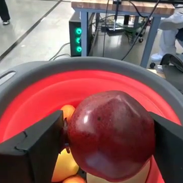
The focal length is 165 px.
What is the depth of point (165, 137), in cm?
8.0
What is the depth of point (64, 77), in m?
0.210
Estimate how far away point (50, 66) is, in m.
0.200
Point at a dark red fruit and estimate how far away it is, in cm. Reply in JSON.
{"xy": [110, 133], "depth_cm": 7.2}
